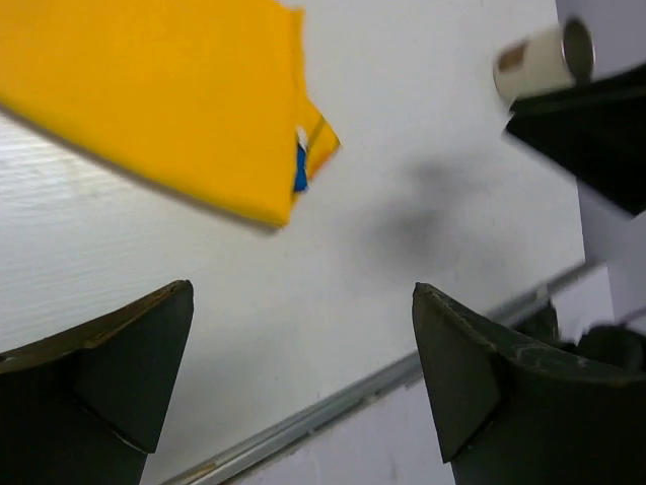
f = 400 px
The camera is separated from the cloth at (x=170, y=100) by 25.5 cm.
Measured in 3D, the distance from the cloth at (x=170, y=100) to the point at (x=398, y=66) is 24.1 cm.
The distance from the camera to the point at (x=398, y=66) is 40.0 cm.
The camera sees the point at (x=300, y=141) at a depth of 30.6 cm.
